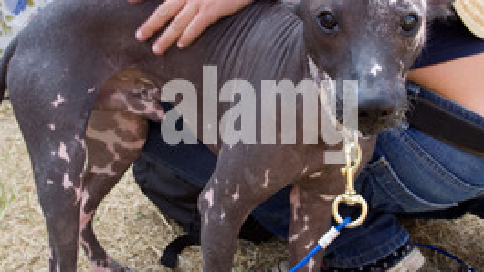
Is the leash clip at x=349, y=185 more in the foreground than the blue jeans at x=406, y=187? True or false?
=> true
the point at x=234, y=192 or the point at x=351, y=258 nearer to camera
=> the point at x=234, y=192
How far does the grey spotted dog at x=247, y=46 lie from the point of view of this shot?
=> ~1.23 meters
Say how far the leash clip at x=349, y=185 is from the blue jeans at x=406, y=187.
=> ~0.23 meters
